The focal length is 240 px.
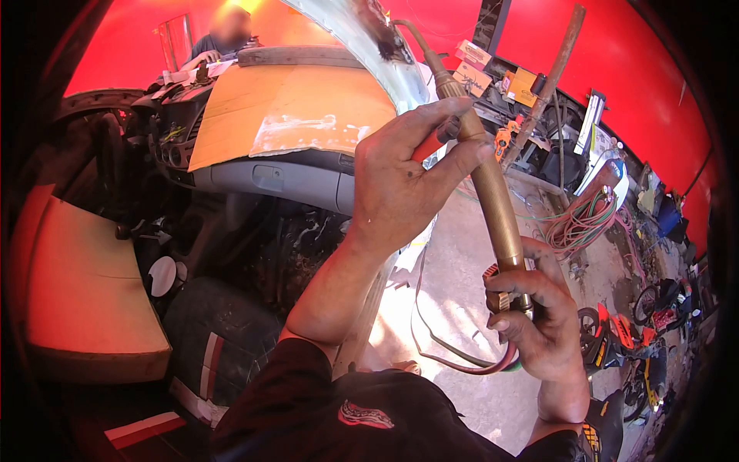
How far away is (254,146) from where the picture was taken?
41.3 cm

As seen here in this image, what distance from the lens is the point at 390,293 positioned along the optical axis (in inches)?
64.94

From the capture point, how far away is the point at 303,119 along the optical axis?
423 mm

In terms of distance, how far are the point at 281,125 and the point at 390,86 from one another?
0.234 m

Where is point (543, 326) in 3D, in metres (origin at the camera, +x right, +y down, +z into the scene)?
(0.150, 0.072, 0.147)

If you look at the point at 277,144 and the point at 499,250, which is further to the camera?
the point at 277,144

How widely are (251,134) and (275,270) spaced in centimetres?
62.6

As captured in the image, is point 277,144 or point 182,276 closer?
point 277,144

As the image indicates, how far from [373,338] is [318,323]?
4.149 ft

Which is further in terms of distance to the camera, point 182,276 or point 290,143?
point 182,276

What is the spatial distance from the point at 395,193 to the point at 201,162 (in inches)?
19.84

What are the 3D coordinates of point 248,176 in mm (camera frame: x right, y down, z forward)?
(-326, -178, 577)

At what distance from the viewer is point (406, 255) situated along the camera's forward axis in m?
1.504

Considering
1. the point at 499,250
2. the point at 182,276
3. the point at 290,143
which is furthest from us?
the point at 182,276

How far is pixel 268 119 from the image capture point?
435 millimetres

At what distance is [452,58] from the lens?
1.924 metres

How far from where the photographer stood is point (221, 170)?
562mm

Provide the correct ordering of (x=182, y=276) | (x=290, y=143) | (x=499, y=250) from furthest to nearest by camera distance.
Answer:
1. (x=182, y=276)
2. (x=290, y=143)
3. (x=499, y=250)

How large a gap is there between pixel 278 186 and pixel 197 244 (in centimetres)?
44.5

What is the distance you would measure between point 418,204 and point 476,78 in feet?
8.782

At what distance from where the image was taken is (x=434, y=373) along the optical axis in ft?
4.365

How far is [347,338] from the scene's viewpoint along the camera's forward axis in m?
0.848

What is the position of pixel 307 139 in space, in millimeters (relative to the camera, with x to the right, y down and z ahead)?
(-109, -186, 396)
